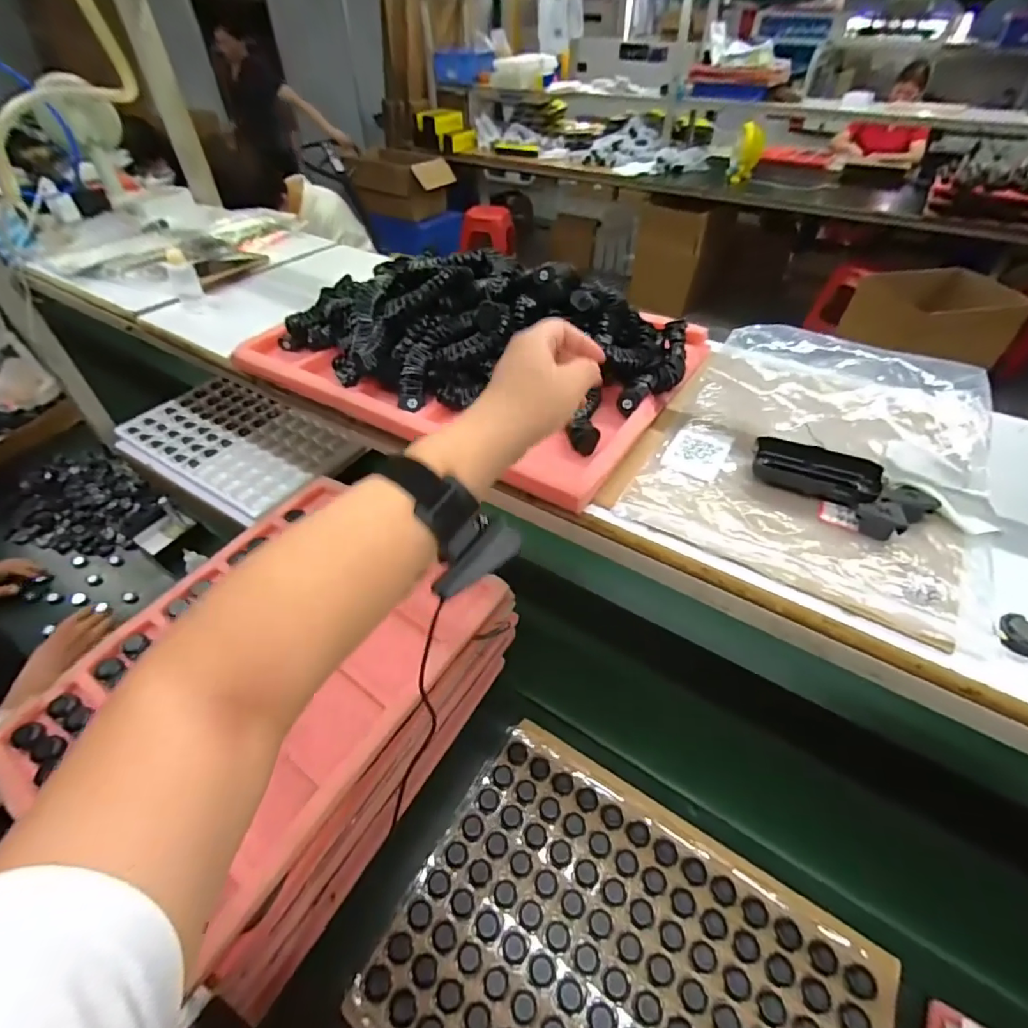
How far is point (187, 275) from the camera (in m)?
0.720
